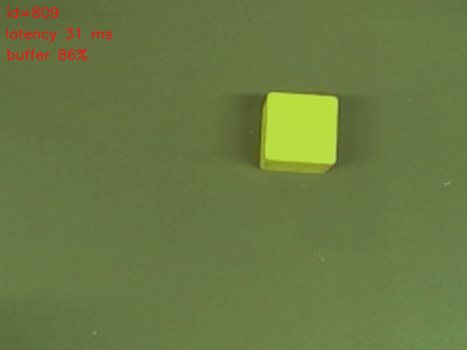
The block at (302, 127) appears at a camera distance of 0.516 m.
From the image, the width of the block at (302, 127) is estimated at 0.055 m.
